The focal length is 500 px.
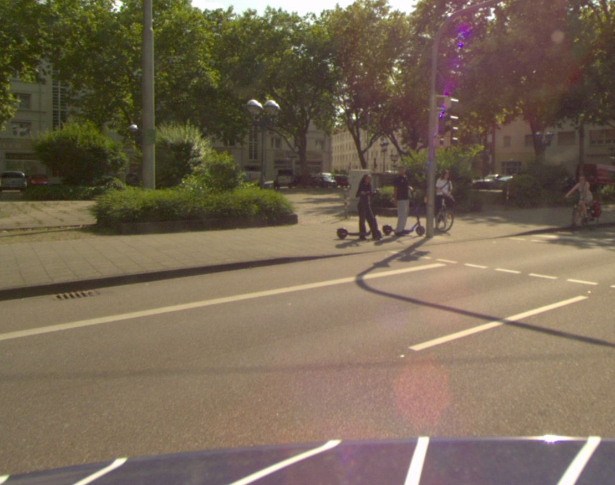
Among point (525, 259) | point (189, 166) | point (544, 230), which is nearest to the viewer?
point (525, 259)

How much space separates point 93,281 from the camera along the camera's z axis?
8.87 meters

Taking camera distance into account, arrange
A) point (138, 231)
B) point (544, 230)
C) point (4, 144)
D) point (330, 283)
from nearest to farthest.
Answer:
1. point (330, 283)
2. point (138, 231)
3. point (544, 230)
4. point (4, 144)

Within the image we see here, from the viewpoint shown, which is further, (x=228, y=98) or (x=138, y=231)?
(x=228, y=98)

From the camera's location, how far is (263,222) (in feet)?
48.0

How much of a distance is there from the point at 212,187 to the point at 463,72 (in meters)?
26.3

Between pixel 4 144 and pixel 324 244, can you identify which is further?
pixel 4 144

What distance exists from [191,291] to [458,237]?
305 inches

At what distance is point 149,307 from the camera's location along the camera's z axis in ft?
24.8

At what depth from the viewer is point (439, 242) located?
1245cm

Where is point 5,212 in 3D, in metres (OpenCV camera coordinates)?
(-10.04, -1.18, 20.53)

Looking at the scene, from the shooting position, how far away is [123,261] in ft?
34.3

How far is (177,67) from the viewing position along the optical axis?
4461cm

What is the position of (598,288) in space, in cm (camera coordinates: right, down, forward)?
(445, 75, 703)

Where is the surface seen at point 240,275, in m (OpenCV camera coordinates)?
(-1.01, 0.54, 9.38)

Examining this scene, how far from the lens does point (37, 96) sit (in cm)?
5926

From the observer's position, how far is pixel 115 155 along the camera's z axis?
29.9 meters

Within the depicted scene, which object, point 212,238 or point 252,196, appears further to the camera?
point 252,196

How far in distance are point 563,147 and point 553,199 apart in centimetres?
3618

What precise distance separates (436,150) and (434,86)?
64.4 inches

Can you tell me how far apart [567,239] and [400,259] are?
19.4ft

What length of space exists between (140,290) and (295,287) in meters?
2.32

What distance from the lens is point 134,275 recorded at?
9.14 m
